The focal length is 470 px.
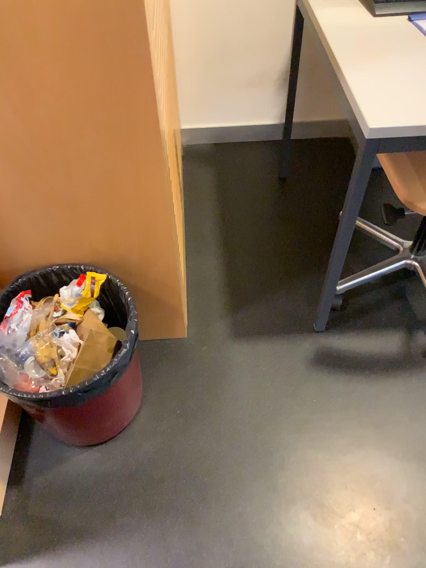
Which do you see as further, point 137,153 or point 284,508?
point 284,508

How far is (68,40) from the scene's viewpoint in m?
0.77

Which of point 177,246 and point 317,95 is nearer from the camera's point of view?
point 177,246

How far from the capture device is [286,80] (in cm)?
166

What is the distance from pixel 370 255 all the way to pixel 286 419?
68 centimetres

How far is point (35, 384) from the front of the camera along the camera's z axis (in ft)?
3.54

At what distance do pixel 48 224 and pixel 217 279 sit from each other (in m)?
0.68

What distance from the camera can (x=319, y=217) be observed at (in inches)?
71.5

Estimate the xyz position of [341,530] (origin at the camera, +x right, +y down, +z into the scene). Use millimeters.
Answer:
(309, 601, 1123)

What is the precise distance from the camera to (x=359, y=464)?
1.22m

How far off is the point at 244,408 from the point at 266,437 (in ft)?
0.33

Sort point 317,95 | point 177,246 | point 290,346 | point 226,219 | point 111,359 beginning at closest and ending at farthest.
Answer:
point 111,359
point 177,246
point 290,346
point 226,219
point 317,95

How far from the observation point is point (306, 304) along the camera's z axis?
155 centimetres

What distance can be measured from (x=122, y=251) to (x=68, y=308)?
0.62 feet

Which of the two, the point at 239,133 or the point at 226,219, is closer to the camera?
the point at 226,219

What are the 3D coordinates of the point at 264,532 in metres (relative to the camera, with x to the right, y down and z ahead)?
(0.12, 0.61, 1.12)

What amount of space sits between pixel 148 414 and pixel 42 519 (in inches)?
14.1

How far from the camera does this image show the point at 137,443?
1.27 metres

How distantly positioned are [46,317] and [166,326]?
0.40 metres

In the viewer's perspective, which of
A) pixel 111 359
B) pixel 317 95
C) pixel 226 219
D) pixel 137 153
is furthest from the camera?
pixel 317 95

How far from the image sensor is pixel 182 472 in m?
1.22

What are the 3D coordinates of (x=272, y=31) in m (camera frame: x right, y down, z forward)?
(0.23, -0.93, 1.77)

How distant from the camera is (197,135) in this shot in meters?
2.10
